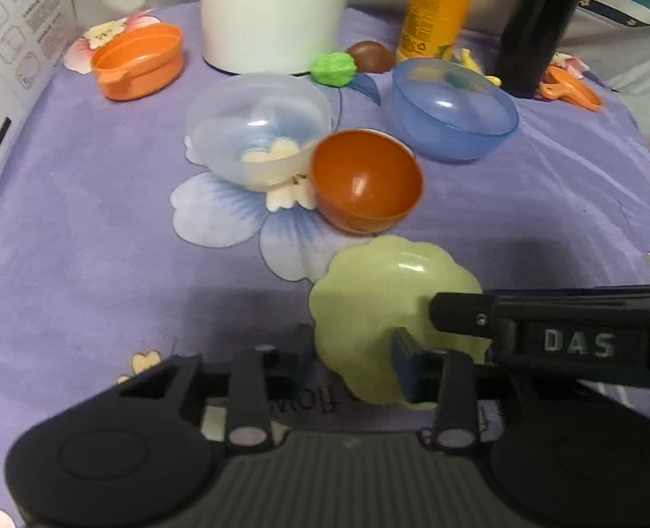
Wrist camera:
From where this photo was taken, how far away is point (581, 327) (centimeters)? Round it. 6 cm
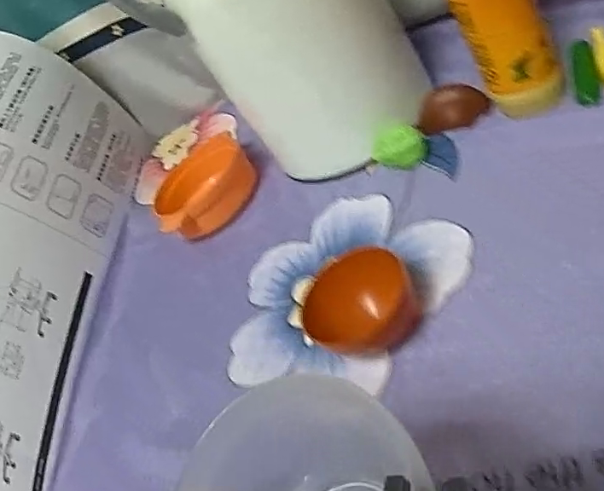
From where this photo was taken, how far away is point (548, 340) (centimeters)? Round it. 29 cm
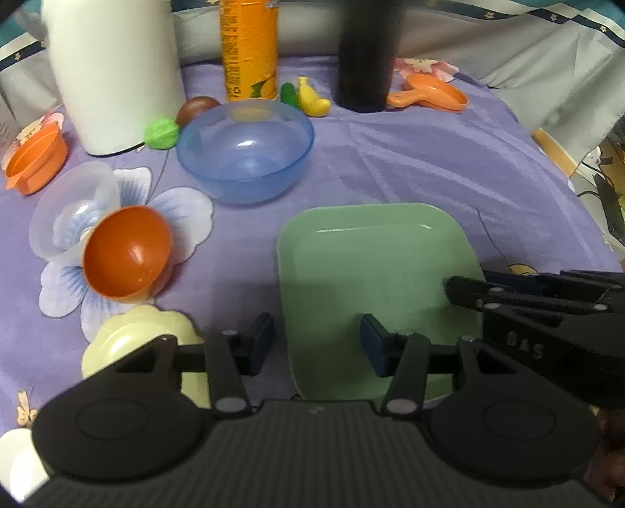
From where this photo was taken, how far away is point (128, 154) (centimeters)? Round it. 24 cm
